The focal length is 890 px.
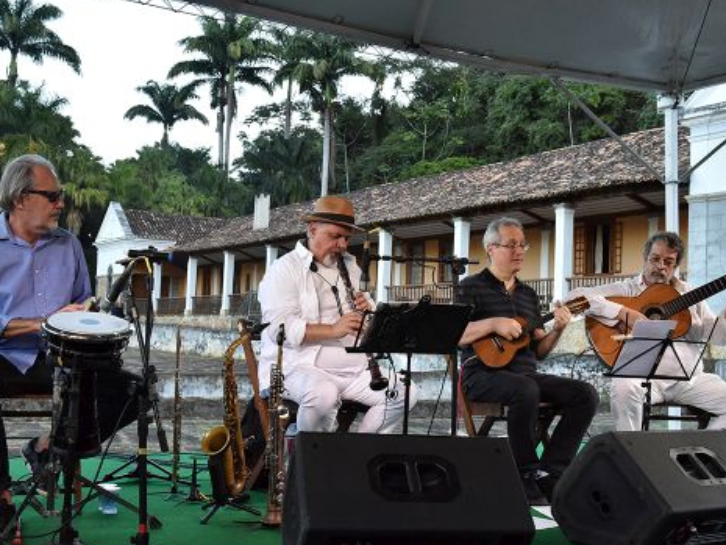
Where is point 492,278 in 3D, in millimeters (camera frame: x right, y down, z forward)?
(770, 37, 5336)

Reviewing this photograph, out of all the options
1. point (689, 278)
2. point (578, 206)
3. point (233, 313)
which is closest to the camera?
point (689, 278)

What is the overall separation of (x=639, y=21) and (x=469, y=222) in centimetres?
1917

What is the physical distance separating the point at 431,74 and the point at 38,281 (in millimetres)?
46941

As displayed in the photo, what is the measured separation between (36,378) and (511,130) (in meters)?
37.6

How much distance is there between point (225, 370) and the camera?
4.89 meters

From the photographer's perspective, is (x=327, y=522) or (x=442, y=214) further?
(x=442, y=214)

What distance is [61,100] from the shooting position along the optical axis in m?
53.6

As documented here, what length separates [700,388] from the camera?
556 cm

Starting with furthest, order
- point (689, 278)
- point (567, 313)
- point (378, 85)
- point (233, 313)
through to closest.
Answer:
point (378, 85)
point (233, 313)
point (689, 278)
point (567, 313)

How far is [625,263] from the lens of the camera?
948 inches

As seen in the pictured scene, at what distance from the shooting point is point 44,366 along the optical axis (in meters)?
4.05

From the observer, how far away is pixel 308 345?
471 centimetres

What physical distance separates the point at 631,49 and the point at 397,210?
70.3ft

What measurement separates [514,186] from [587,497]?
21676mm

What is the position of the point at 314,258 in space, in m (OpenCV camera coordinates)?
(-0.27, -0.08, 4.91)

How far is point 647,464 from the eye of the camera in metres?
3.51

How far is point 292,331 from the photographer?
14.9 ft

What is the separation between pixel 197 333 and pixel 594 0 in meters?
18.3

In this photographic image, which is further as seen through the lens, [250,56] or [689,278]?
[250,56]

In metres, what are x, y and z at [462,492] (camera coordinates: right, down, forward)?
(0.35, 0.77, 3.12)

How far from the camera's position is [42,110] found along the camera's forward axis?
51.9 meters

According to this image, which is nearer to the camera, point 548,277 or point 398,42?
point 398,42
